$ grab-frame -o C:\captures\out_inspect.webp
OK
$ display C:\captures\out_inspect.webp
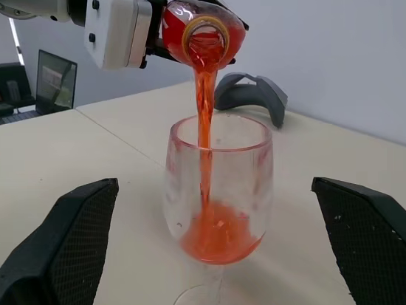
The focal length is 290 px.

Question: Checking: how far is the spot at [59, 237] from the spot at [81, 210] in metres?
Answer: 0.010 meters

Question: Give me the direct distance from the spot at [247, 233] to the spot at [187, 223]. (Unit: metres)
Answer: 0.034 meters

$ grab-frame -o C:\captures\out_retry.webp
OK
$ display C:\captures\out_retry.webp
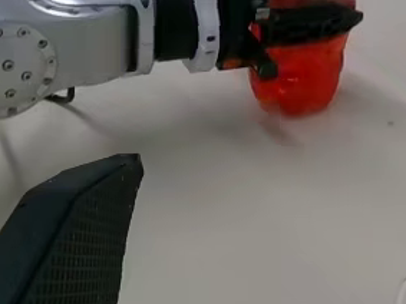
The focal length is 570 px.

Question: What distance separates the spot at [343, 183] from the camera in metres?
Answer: 0.338 meters

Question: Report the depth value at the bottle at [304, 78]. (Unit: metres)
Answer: 0.370 meters

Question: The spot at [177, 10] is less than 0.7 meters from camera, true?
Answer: Yes

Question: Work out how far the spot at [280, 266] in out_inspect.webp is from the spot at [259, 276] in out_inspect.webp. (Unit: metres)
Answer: 0.026 meters

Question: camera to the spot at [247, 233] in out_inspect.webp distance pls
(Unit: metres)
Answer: 0.165 meters

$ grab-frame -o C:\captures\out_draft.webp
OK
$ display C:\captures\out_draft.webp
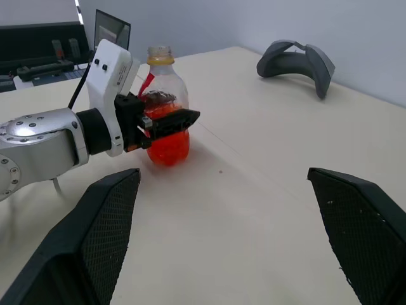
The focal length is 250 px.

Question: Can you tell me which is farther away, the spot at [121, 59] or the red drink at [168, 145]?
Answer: The red drink at [168, 145]

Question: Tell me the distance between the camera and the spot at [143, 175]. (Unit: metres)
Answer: 0.329 meters

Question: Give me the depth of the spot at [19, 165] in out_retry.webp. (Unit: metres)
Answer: 0.369 meters

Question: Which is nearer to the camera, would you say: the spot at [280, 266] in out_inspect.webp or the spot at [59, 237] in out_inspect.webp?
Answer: The spot at [59, 237] in out_inspect.webp

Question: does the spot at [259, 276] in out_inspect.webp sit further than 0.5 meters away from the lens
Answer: No

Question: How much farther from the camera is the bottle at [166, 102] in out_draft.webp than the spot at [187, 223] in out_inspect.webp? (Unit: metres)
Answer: 0.127 meters

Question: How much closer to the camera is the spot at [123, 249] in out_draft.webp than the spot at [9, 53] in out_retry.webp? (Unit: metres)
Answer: 0.196 meters

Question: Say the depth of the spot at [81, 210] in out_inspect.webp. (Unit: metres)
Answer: 0.070 meters

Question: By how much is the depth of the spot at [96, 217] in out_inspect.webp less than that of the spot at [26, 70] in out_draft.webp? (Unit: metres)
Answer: 0.756 meters

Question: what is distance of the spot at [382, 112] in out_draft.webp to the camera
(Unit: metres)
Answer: 0.483 meters

